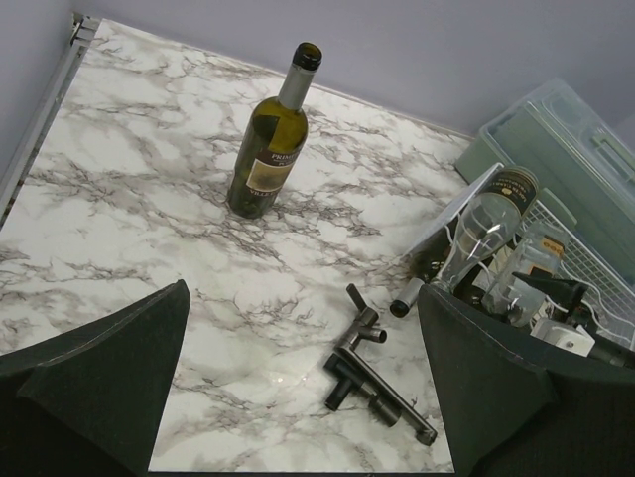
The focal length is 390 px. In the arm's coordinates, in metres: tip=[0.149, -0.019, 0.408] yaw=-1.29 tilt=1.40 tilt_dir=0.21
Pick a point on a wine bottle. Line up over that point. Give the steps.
Wine bottle: at (274, 138)
Going straight down, the gripper lands at: (194, 407)
Error right in the picture ≈ 0.031 m
Error up in the picture ≈ 0.284 m
Picture right, in the arm's axes = (cos(yaw), sin(yaw)) = (cos(-1.29), sin(-1.29)) = (0.277, -0.961)
Picture up, in the arm's axes = (-sin(yaw), cos(yaw)) = (0.961, 0.277)
Move = error right × picture right + error up × picture up = 0.031 × (0.277, -0.961) + 0.284 × (0.961, 0.277) = (0.282, 0.049) m
Goal = tip + move = (0.149, -0.019) + (0.282, 0.049) = (0.431, 0.030) m
Distance to move = √(0.282² + 0.049²) = 0.286 m
Already lined up (within 0.02 m)? 0.286 ≥ 0.02, so no
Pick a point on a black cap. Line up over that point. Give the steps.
Black cap: at (308, 57)
Going straight down, the gripper lands at: (194, 407)
Error right in the picture ≈ 0.036 m
Error up in the picture ≈ 0.300 m
Picture right, in the arm's axes = (cos(yaw), sin(yaw)) = (cos(-1.29), sin(-1.29)) = (0.277, -0.961)
Picture up, in the arm's axes = (-sin(yaw), cos(yaw)) = (0.961, 0.277)
Move = error right × picture right + error up × picture up = 0.036 × (0.277, -0.961) + 0.300 × (0.961, 0.277) = (0.298, 0.049) m
Goal = tip + move = (0.149, -0.019) + (0.298, 0.049) = (0.447, 0.030) m
Distance to move = √(0.298² + 0.049²) = 0.302 m
Already lined up (within 0.02 m)? 0.302 ≥ 0.02, so no
